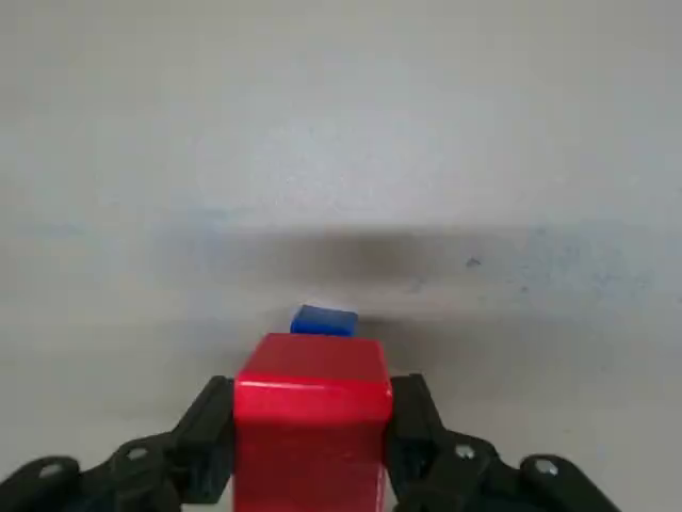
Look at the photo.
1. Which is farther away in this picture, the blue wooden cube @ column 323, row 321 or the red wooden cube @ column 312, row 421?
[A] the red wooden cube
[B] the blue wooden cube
B
